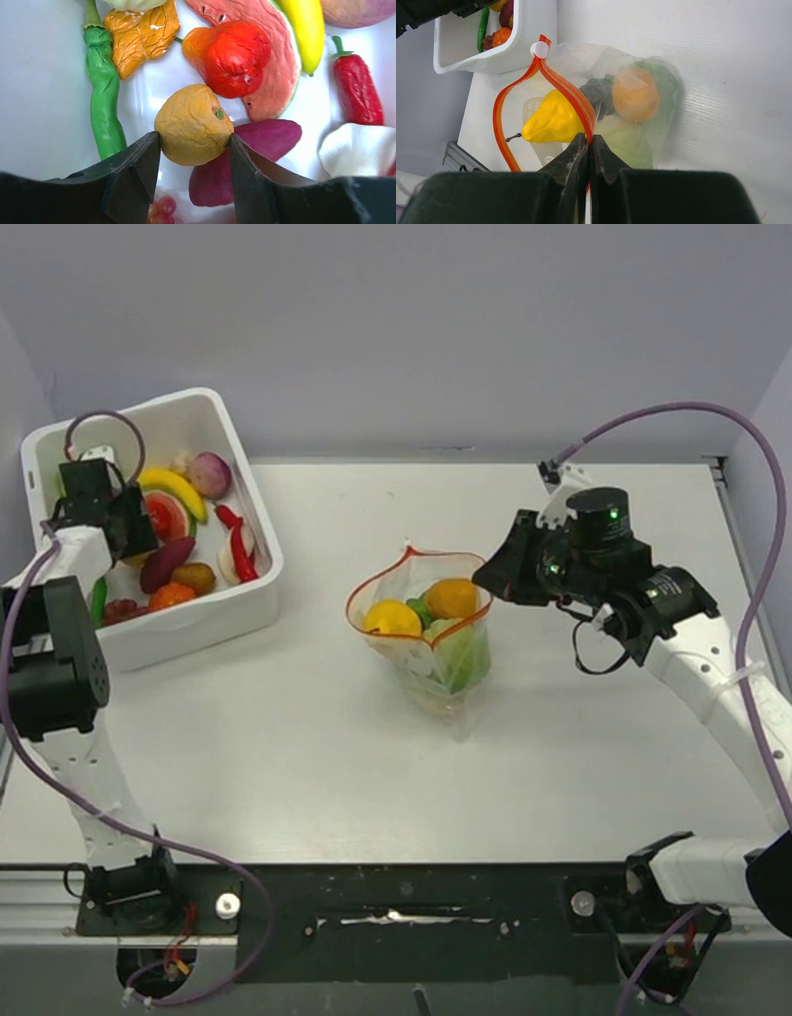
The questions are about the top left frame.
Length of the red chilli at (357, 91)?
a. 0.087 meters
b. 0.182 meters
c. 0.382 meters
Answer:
a
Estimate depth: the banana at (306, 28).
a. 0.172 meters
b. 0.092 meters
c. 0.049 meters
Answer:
a
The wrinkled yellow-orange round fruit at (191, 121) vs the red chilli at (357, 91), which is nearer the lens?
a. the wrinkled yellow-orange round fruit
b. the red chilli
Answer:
a
